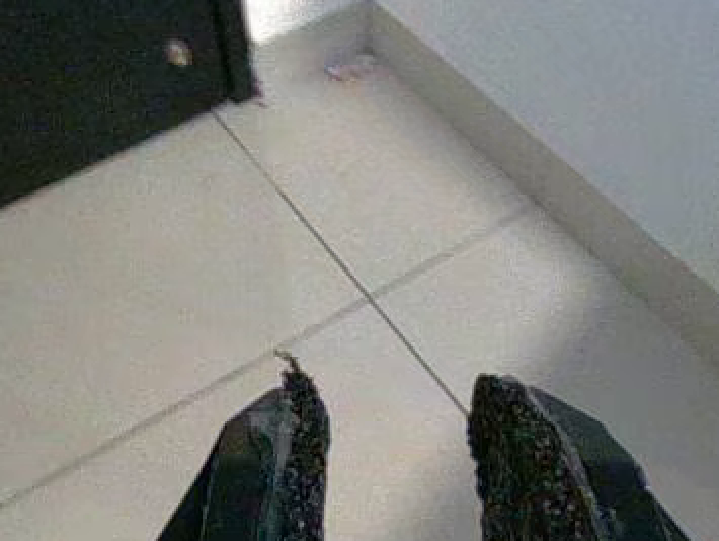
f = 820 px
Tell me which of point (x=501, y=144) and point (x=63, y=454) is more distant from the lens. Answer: Point (x=501, y=144)
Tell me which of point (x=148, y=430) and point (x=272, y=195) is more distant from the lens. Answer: Point (x=272, y=195)
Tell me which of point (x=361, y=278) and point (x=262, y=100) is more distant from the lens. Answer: Point (x=262, y=100)
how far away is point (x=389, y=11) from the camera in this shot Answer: 115.7 centimetres
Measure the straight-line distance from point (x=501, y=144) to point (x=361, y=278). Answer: 26.1 centimetres
